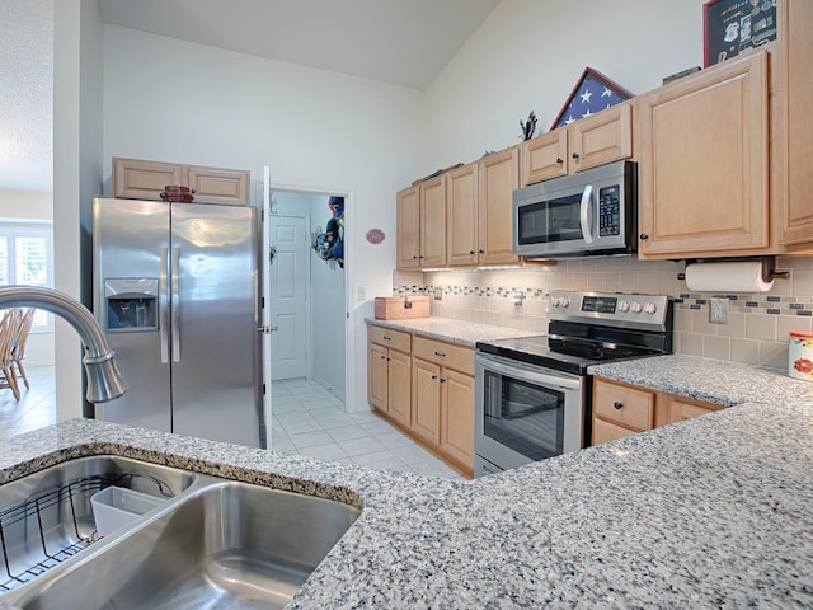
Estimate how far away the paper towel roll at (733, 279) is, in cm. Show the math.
Endpoints: (684, 282), (773, 280)
Actual span ≈ 36.9 cm
Apparent span = √((773 − 684)² + (282 − 280)²) = 89 px
Focal length ≈ 430 px
Depth = focal length × actual span ÷ apparent span = 430 × 36.9 ÷ 89 = 178.3 cm
